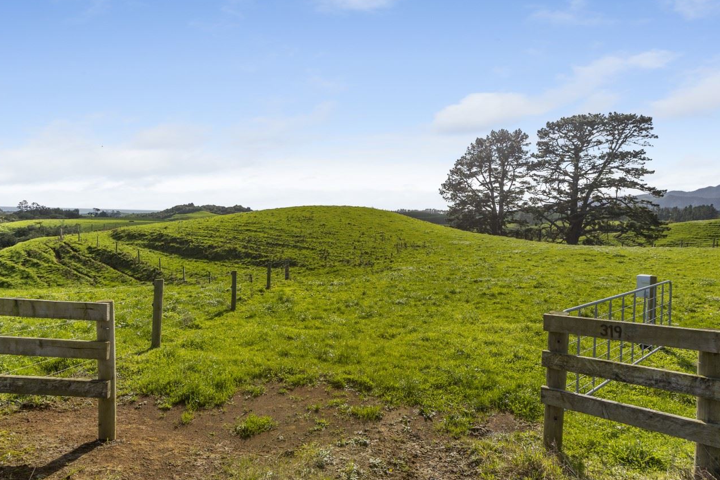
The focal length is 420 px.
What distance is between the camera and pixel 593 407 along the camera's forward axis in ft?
19.3

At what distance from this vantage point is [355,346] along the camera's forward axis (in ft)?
42.5

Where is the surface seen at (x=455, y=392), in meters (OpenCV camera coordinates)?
(2.14, 3.40, 9.44)

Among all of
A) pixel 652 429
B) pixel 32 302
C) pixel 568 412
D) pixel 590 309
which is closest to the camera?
pixel 652 429

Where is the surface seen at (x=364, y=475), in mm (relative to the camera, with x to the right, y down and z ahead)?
(67, 3427, 6193)

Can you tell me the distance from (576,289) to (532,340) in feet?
31.9

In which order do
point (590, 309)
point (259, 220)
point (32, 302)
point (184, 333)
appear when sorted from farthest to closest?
point (259, 220) → point (590, 309) → point (184, 333) → point (32, 302)

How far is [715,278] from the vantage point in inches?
886

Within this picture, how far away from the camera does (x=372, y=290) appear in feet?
76.6

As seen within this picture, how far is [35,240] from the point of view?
209 ft

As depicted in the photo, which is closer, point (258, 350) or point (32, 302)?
point (32, 302)

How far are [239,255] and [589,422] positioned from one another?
4071 cm

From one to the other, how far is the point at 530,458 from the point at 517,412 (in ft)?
8.11

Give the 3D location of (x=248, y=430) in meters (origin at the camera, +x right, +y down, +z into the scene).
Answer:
(-1.99, 3.43, 7.66)

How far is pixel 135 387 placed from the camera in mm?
9352

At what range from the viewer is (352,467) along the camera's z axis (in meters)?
6.32

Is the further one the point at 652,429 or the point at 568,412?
the point at 568,412

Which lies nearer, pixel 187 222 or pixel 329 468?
pixel 329 468

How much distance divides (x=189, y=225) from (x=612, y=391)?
59.3m

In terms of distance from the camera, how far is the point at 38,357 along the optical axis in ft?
36.8

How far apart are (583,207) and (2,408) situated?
6275 cm

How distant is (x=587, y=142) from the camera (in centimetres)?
5737

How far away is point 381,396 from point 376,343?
3.97 m
